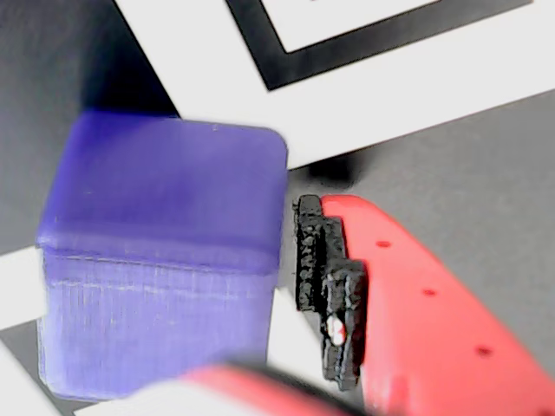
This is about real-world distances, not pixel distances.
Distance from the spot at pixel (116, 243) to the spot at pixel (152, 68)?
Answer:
1.6 inches
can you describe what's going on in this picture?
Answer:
a bluish-purple cube with rounded edges sits on a dark surface with black and white printed markings. red gripper fingers are close to it, and one has a rough black pad facing the cube. the view is a close-up from above.
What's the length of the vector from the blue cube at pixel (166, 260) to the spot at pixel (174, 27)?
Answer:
1.9 inches
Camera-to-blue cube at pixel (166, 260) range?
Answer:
3.9 inches
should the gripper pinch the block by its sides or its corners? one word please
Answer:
sides
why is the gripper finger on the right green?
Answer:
it's not green, it's red with a black pad
